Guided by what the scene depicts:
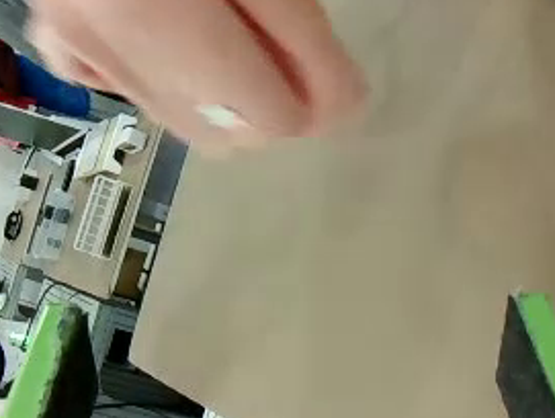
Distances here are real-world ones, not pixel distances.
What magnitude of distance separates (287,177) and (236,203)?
144 millimetres

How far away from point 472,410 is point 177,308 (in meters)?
0.658

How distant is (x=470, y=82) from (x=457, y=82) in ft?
0.060

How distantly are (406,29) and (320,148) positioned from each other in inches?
7.04

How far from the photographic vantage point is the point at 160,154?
7.873 feet

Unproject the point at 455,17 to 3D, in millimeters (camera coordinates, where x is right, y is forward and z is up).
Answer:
(179, 709, 188)

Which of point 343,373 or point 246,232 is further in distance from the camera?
point 246,232

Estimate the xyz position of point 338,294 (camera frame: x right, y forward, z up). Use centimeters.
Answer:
(6.2, 74.5, -8.6)

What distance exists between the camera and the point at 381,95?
0.789 metres

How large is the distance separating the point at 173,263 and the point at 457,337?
27.51 inches

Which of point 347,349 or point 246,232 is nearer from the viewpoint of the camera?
point 347,349

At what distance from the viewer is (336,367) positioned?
2.308 ft

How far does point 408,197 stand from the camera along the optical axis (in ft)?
2.270

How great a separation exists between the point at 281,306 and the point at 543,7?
1.424ft

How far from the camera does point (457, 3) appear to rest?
712 millimetres

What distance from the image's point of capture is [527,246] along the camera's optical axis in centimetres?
53.4

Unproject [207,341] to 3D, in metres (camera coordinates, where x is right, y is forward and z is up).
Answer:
(-0.092, 0.982, -0.178)

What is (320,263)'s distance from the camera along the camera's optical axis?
795mm

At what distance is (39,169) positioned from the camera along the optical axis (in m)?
3.787

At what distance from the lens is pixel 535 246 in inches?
20.74
